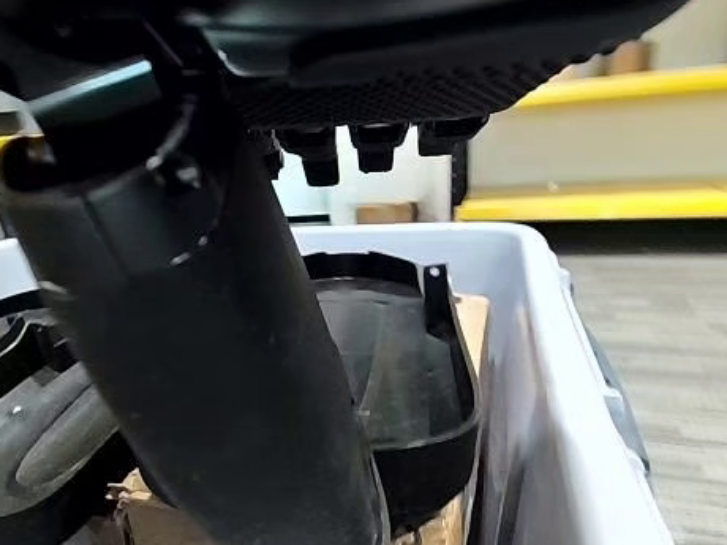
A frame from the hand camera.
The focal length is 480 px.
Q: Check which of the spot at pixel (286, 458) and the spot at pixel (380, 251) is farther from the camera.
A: spot at pixel (380, 251)
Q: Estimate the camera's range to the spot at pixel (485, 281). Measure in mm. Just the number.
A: 366
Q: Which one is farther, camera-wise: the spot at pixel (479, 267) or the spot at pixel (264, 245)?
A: spot at pixel (479, 267)
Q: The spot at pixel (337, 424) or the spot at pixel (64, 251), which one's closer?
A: spot at pixel (64, 251)
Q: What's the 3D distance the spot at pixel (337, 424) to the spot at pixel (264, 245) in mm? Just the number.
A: 33
